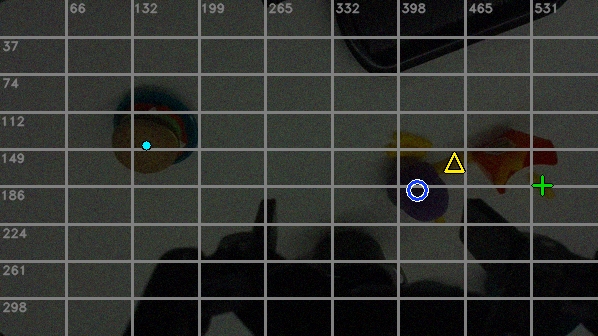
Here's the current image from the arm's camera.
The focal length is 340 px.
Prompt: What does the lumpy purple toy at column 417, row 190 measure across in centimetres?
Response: roughly 6.5 cm

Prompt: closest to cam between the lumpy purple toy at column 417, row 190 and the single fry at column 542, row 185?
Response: the lumpy purple toy

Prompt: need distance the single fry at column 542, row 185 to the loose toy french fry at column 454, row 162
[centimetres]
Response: roughly 14.6 cm

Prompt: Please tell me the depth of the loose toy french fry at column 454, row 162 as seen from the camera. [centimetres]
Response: roughly 46.7 cm

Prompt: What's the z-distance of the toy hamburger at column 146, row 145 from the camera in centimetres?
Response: roughly 36.9 cm

